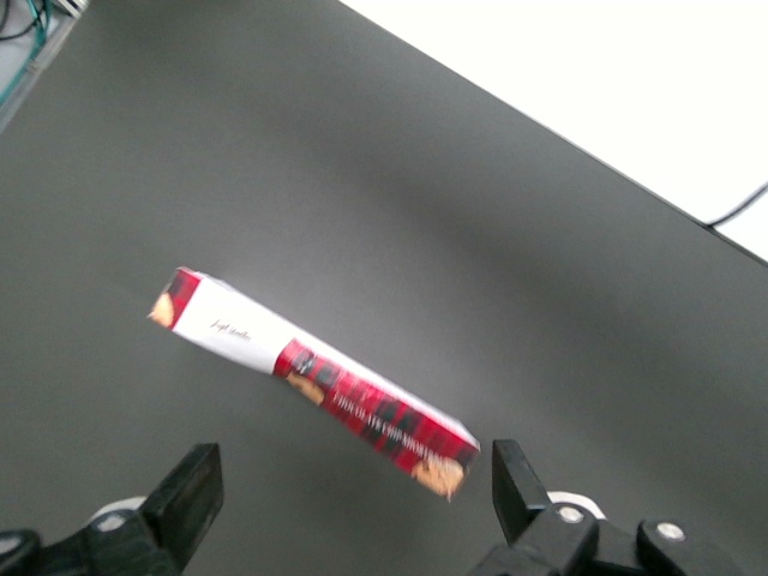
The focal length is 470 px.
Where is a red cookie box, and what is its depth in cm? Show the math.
Pixel: (316, 381)
Opposite edges: (166, 286), (467, 469)
Apparent size = √((467 - 166)² + (469 - 286)²) = 352 px
Real size ≈ 24.9 cm
Depth = focal length · real size / apparent size = 470 · 24.9 / 352 = 33.2 cm
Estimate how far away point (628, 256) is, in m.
0.413
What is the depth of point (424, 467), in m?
0.319
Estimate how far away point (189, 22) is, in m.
0.427
